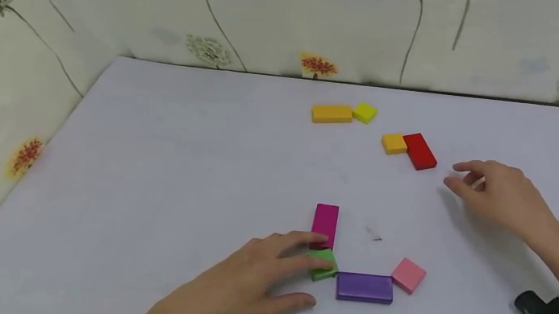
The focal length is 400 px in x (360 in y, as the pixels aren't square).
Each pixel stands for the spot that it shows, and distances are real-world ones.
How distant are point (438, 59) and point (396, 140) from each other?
0.15 meters

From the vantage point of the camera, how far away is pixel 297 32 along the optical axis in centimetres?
58.1

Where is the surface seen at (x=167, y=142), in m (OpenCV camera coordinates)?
(-0.161, -0.025, 0.600)

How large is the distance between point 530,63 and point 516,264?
0.32 metres

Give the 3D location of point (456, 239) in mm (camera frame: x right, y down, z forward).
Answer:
(216, 112, 487)

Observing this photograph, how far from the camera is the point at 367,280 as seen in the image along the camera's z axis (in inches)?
18.38

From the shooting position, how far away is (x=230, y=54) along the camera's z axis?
2.145 ft

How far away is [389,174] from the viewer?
0.56 metres

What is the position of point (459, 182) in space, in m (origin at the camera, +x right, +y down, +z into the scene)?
(0.230, 0.037, 0.498)

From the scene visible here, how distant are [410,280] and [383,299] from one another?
39 mm

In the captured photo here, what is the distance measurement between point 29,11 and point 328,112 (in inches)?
16.68

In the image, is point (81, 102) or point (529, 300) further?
point (81, 102)

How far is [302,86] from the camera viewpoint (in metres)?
0.67

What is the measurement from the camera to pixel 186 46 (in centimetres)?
66.4

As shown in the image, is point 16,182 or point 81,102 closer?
point 16,182

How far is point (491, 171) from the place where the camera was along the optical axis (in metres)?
0.46

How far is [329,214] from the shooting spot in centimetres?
51.3

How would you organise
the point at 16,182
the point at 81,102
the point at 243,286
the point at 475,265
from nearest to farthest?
1. the point at 243,286
2. the point at 475,265
3. the point at 16,182
4. the point at 81,102

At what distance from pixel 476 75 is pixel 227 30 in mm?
394

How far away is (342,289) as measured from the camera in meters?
0.47

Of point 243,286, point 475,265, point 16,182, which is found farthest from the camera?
point 16,182

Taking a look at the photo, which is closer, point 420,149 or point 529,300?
point 529,300

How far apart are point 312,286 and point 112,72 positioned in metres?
0.50
